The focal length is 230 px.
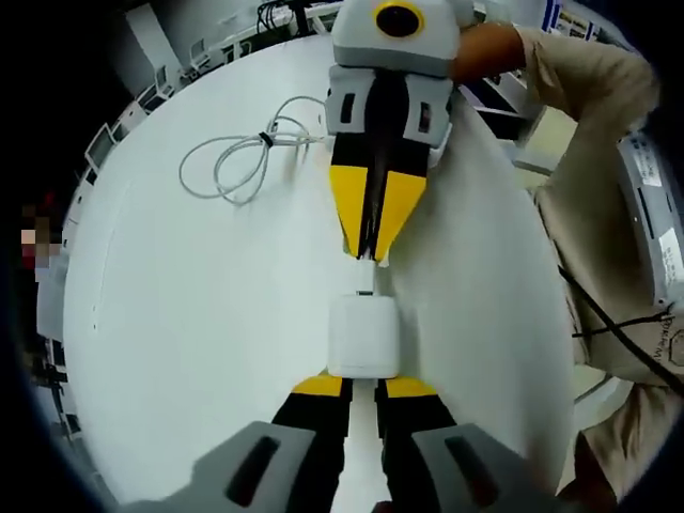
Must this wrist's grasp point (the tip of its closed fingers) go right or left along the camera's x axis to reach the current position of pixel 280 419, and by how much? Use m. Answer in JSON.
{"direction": "left", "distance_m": 0.024}

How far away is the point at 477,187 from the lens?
160 millimetres

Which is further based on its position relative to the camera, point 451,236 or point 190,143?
point 190,143

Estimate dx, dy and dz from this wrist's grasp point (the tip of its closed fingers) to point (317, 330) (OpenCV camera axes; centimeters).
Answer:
(-2.4, -0.8, 1.3)

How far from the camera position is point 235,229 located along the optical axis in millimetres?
168

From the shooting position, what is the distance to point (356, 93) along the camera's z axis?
11.1cm

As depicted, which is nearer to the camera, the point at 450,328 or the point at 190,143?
the point at 450,328

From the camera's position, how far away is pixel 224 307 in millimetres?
148

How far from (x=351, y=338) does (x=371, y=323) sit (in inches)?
0.46

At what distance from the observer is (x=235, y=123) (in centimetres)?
22.5

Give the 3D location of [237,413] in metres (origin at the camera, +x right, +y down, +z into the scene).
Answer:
(-0.090, 0.111, 0.122)

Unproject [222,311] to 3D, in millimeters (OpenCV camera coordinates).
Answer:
(-104, 37, 147)

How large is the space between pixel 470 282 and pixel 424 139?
0.095 metres

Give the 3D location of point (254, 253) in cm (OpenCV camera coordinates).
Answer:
(-7.9, -0.7, 15.9)

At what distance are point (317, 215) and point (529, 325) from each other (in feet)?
0.581

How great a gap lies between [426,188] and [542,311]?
13.2 cm

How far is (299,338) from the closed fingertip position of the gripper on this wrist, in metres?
0.038

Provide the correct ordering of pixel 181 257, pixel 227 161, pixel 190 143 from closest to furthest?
pixel 181 257 → pixel 227 161 → pixel 190 143

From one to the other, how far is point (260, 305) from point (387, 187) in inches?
4.47

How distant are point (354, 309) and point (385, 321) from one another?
1.6cm

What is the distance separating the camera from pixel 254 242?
16.2 cm

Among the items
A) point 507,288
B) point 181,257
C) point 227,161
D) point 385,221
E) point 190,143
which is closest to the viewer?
point 385,221

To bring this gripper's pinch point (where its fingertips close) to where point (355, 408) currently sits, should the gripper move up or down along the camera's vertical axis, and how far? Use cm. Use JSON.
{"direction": "down", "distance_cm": 4.0}

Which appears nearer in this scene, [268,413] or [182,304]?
[268,413]

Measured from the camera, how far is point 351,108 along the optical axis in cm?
11.2

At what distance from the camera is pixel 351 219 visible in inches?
4.42

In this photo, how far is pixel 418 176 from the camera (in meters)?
0.109
